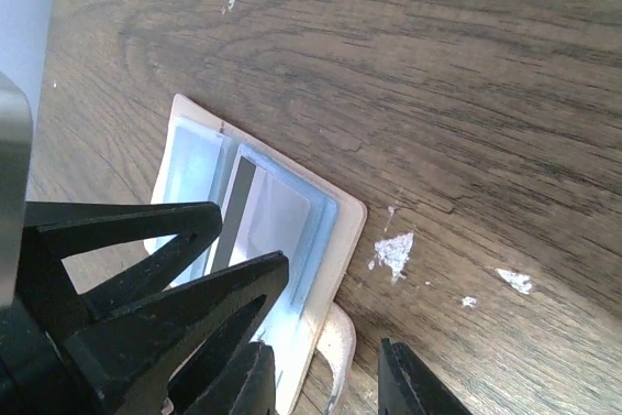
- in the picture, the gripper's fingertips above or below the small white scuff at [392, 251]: below
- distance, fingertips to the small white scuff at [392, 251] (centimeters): 7
